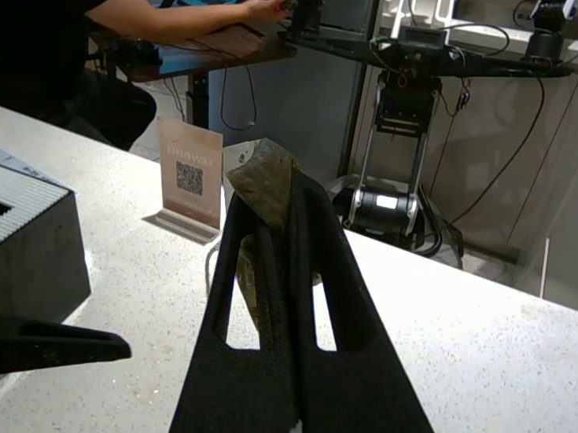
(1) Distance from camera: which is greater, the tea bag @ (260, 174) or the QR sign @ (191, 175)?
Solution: I think the QR sign.
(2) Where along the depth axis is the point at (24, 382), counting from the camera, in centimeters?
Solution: I'd say 49.7 cm.
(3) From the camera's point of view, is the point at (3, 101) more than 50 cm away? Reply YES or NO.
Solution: YES
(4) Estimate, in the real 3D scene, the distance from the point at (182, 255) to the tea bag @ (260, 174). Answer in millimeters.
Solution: approx 560 mm
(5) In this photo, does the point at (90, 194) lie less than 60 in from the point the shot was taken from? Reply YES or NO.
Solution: YES
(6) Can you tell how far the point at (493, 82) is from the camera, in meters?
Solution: I'd estimate 1.643 m.
